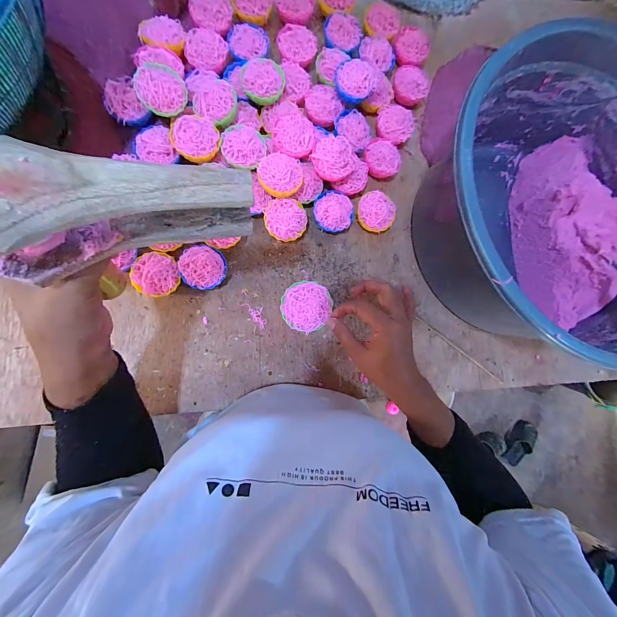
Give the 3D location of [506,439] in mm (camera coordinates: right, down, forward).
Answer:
(931, 617, 1311)

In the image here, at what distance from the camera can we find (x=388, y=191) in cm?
46.1

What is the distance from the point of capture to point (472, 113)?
0.293 meters

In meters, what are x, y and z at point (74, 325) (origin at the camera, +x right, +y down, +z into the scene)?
(-0.175, 0.012, 0.209)

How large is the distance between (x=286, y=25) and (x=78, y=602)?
0.664 metres

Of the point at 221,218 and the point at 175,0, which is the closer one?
the point at 221,218

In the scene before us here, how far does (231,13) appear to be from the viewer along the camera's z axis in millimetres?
415

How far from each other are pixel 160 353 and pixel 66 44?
43.5cm

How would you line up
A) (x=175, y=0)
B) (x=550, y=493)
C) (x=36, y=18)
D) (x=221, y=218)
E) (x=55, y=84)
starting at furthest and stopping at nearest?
1. (x=550, y=493)
2. (x=175, y=0)
3. (x=55, y=84)
4. (x=36, y=18)
5. (x=221, y=218)

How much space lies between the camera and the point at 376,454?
257mm

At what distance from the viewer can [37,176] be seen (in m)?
0.137

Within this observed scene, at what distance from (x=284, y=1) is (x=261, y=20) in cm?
4.3

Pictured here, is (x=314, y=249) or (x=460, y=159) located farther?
(x=314, y=249)

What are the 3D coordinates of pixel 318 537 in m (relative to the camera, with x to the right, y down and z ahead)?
(0.007, 0.163, 0.199)

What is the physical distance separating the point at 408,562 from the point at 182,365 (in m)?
0.330

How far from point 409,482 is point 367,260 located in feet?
1.007

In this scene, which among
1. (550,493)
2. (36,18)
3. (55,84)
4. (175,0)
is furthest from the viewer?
(550,493)

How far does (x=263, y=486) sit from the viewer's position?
0.749 ft

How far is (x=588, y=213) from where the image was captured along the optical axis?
0.398m

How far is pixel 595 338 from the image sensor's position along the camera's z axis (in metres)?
0.377

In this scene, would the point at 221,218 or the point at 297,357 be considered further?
the point at 297,357

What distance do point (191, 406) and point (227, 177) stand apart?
0.328 metres

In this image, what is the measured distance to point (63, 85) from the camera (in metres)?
0.365
